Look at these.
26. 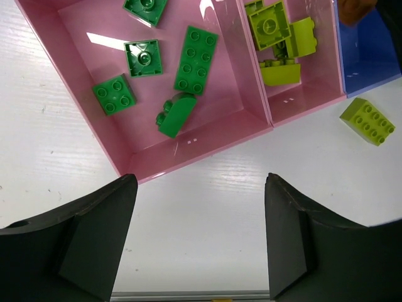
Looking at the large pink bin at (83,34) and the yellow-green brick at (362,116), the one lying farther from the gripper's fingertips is the yellow-green brick.
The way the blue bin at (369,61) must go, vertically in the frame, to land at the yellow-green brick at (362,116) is down.
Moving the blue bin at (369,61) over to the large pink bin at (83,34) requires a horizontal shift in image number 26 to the left.
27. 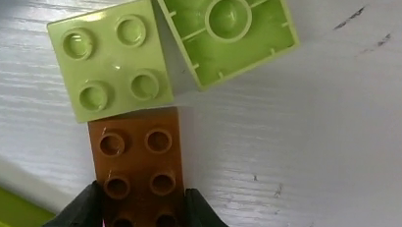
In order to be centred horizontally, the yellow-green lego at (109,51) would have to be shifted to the right.
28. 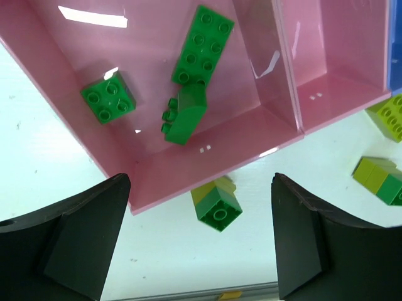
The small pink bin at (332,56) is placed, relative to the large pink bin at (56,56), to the right in this shot.
